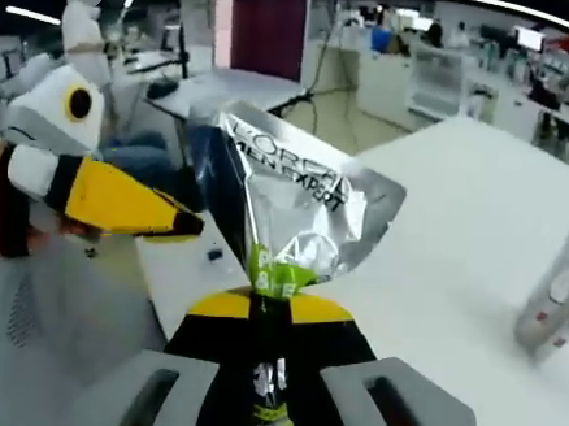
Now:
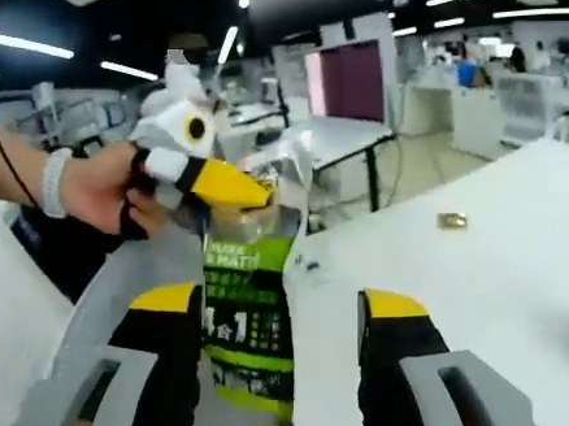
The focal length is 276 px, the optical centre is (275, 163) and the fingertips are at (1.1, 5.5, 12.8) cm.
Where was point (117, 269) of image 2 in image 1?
out of view
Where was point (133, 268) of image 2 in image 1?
[7, 293]
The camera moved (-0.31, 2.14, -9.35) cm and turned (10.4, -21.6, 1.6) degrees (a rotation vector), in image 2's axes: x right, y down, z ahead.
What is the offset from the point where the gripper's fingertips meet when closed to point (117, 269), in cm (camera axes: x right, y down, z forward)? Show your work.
In image 1: out of view, so can't triangulate
Depth by eye ≈ 22.9 cm
Right of the camera ≈ -15.8 cm
Down from the camera ≈ 10.6 cm
Offset = (right, down, depth) - fingertips = (-15.8, 10.6, 22.9) - (1.1, 5.5, 12.8) = (-16.9, 5.1, 10.1) cm
Would closing now pinch that exact spot? no
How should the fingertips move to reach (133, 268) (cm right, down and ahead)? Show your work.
In image 1: (7, 293)
Lens distortion: too large to triangulate
Depth by eye ≈ 24.9 cm
Right of the camera ≈ -15.0 cm
Down from the camera ≈ 11.1 cm
Offset = (right, down, depth) - fingertips = (-15.0, 11.1, 24.9) - (1.1, 5.5, 12.8) = (-16.1, 5.6, 12.1) cm
Would closing now pinch that exact spot? no
